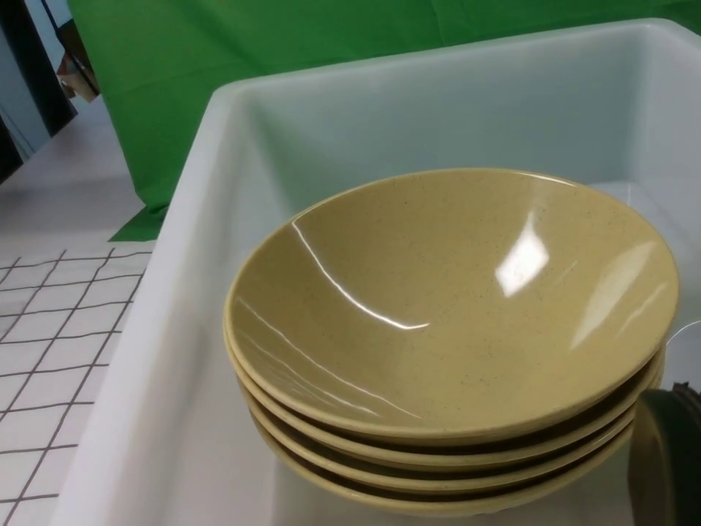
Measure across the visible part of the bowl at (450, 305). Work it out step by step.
True size ≈ 21.2 cm
Opposite edges: (225, 307), (675, 307)
Apparent size = 675 - 225 = 450 px
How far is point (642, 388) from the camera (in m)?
0.284
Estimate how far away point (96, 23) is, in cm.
58.4
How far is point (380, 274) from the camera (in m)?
0.415
